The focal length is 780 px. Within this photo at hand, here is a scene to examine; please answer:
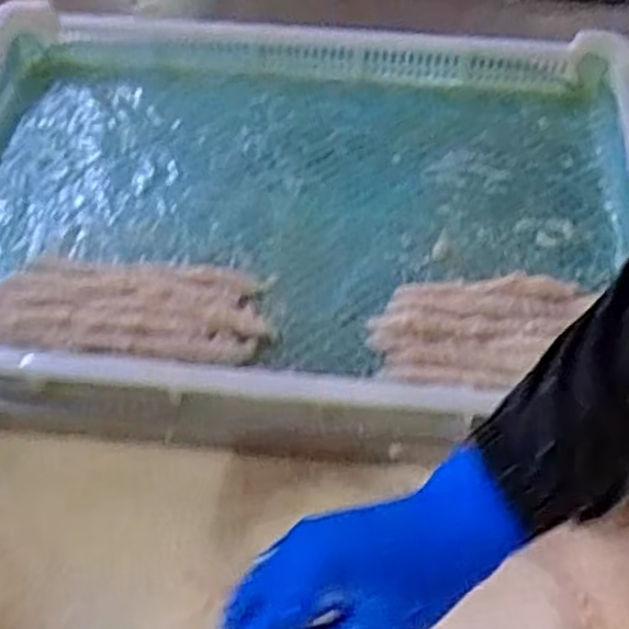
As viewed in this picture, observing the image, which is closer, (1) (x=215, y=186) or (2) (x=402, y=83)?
(1) (x=215, y=186)

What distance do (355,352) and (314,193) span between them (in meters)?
0.164

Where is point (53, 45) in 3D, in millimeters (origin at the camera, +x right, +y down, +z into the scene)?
(-259, -267, 761)

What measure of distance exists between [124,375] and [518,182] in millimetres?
370

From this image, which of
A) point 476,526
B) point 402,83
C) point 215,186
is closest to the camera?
point 476,526

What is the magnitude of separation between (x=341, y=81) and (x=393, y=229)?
0.191 m

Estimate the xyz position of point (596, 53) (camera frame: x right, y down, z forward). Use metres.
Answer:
(0.253, -0.234, 0.690)

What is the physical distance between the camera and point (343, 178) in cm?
66.9

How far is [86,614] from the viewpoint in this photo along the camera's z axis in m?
0.514

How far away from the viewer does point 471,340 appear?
1.821ft

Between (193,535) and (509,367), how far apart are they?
0.244 meters

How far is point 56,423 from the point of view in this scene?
0.541m

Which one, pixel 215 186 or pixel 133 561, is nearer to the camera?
pixel 133 561

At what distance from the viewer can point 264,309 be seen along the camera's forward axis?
22.90 inches

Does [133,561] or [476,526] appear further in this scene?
[133,561]

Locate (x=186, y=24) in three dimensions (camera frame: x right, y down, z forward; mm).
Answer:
(-123, -277, 735)

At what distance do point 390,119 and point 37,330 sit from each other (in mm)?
363

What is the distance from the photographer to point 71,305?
576mm

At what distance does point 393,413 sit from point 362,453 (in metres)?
0.045

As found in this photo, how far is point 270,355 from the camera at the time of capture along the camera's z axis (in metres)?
0.559

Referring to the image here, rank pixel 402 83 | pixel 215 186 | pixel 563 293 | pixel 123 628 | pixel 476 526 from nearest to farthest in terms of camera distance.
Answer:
pixel 476 526 < pixel 123 628 < pixel 563 293 < pixel 215 186 < pixel 402 83

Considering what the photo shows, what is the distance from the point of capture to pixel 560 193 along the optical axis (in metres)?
0.652

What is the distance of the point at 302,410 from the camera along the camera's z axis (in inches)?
20.11
